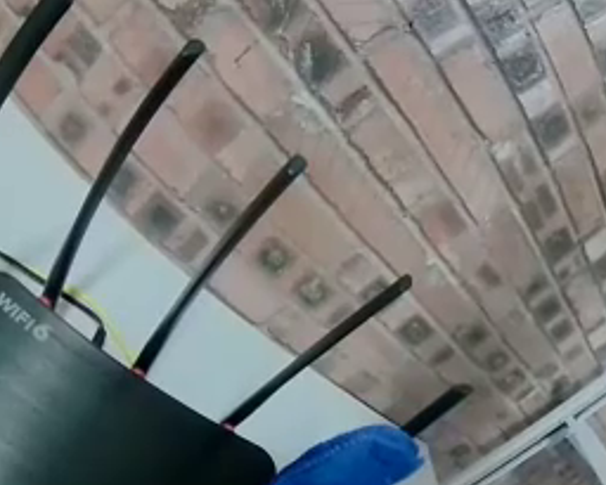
Could you estimate how much farther the spot at pixel (188, 214) is from the camera than the spot at pixel (450, 112)? Measure in millimeters. Tell me briefly.
70 mm, approximately.
the depth at the spot at pixel (538, 81)? Measure in millimeters. Tell me briefly.
Roughly 367 mm from the viewpoint.
What's the z-distance of the spot at pixel (235, 150) from the camera? Measure in millimeters. Tell me briefly.
436 mm.
Could you estimate how far the spot at pixel (190, 365) is from the camera? Measure in millimeters. Tell me briefly.
386 mm from the camera.
How far away from the viewer does the spot at pixel (337, 363) sit? Measure in millimeters. Tell me briefly.
530 mm from the camera.
Is it more than 800 mm from the camera to the spot at pixel (564, 159)? Reply YES or NO.
NO.
